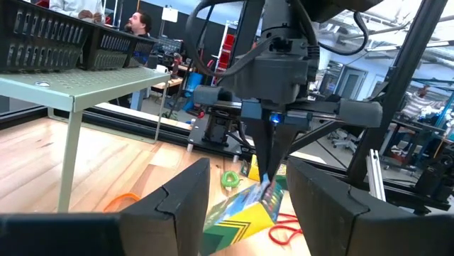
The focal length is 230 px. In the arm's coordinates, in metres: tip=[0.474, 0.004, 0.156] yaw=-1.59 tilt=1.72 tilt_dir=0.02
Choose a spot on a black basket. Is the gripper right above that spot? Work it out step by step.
Black basket: pixel (43, 35)
Spot straight below the gripper: below the image
Gap right in the image ≈ -0.177 m
Gap up in the image ≈ 0.094 m
Image right, in the arm's axes = (cos(yaw), sin(yaw)) = (cos(-1.59), sin(-1.59)) = (-0.019, -1.000)
Image up, in the arm's axes = (-sin(yaw), cos(yaw)) = (1.000, -0.019)
Move = gap right × image right + gap up × image up = -0.177 × (-0.019, -1.000) + 0.094 × (1.000, -0.019) = (0.097, 0.175) m
New position = tip + move = (0.474, 0.004) + (0.097, 0.175) = (0.571, 0.179) m
Distance to move = √(0.097² + 0.175²) = 0.200 m
Lined up (within 0.02 m)? 0.200 ≥ 0.02, so no
